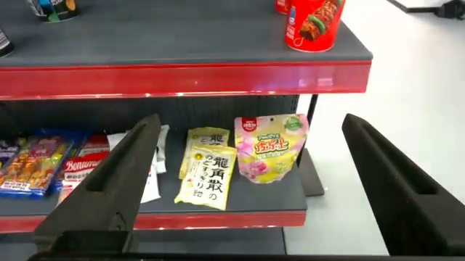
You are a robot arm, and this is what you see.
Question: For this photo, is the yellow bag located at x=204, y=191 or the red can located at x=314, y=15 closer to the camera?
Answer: red can

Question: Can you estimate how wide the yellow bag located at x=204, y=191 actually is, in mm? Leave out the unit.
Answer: 121

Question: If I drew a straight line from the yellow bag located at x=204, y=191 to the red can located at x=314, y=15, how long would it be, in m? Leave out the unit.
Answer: 0.488

